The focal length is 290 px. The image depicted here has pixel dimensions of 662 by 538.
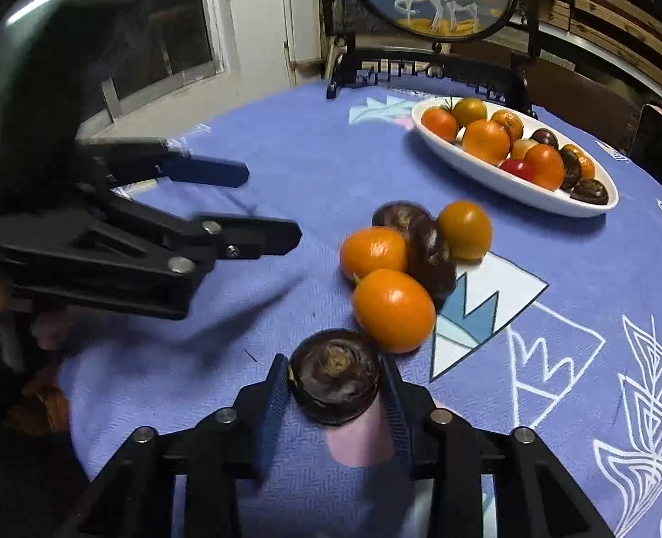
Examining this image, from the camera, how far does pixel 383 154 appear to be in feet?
0.902

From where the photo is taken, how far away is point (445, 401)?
0.380 ft

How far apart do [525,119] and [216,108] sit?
1300 mm

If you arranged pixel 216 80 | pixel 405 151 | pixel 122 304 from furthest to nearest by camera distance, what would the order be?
pixel 216 80, pixel 405 151, pixel 122 304

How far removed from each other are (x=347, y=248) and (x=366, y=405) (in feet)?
0.264

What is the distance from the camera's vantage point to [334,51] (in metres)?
1.236

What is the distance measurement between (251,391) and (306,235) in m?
0.125

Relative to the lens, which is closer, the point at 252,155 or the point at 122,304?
the point at 122,304

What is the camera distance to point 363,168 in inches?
10.09

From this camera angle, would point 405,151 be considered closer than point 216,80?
Yes

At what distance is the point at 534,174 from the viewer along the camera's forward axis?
0.201m

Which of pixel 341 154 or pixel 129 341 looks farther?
pixel 341 154

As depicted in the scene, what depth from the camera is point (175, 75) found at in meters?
0.933

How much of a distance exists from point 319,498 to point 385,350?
0.234 ft

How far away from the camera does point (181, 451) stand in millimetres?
61

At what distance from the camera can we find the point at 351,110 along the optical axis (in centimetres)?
38.0

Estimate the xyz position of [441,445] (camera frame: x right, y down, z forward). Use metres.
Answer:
(0.030, 0.047, 0.062)

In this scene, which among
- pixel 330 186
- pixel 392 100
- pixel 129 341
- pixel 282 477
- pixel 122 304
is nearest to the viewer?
pixel 122 304

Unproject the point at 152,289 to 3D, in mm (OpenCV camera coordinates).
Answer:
(-59, 6, 82)

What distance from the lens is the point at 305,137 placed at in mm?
322

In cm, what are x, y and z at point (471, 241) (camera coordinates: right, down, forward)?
(8.4, -1.8, 15.7)

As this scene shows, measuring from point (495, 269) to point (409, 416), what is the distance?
134 mm

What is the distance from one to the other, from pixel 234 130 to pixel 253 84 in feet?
3.694
